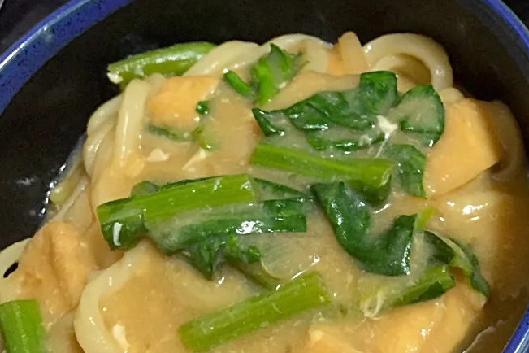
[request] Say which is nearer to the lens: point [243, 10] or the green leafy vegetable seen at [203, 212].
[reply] The green leafy vegetable seen at [203, 212].
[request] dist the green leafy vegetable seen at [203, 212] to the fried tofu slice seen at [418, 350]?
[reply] 0.07 meters.
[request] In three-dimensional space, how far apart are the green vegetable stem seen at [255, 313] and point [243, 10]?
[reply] 0.11 meters.
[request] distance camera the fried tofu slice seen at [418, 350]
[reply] 0.31 meters.
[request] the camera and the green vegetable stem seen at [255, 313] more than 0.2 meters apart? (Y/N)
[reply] Y.
